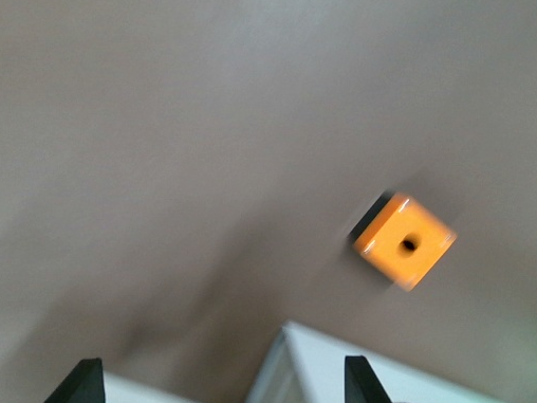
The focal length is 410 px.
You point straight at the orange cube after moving 17.7 cm to the right and 0.1 cm up.
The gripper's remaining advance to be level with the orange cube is 29.0 cm.
